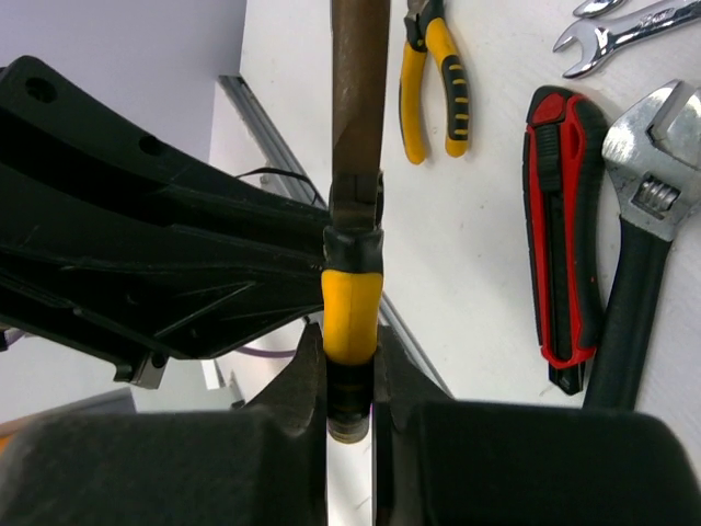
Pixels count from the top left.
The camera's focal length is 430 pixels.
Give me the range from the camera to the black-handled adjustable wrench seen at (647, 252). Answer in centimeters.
19.0 cm.

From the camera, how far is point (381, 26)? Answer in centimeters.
7.4 cm.

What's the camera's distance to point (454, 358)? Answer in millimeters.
323 mm.

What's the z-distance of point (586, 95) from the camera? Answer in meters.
0.206 m.

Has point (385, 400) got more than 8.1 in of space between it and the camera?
No.

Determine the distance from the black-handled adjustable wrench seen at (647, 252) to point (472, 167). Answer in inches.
4.5 in.

